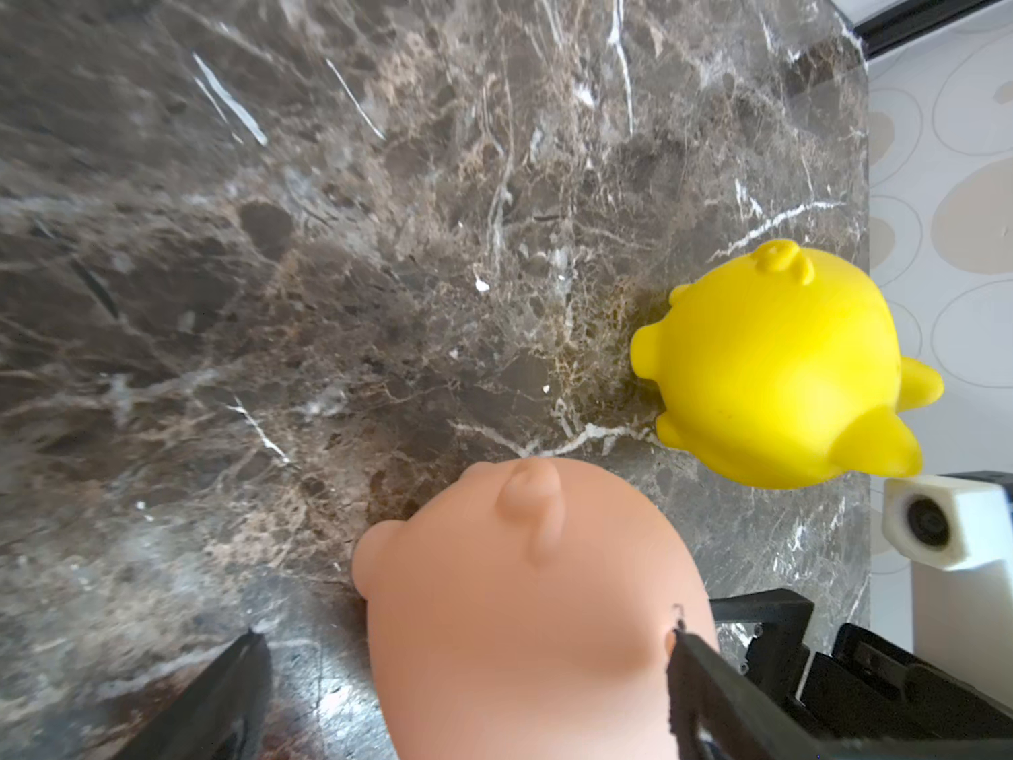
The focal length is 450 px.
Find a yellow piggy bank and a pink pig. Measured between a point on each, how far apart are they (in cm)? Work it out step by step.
Yellow piggy bank: pixel (785, 380), depth ≈ 19.8 cm
Pink pig: pixel (503, 632), depth ≈ 11.2 cm
Difference in the image plane ≈ 14.5 cm
Depth difference = 19.8 − 11.2 = 8.6 cm
Total distance = √(difference in the image plane² + depth difference²) = √(14.5² + 8.6²) = 16.9 cm
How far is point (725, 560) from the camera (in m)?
0.326
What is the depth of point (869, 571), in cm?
52.6
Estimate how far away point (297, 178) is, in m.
0.150
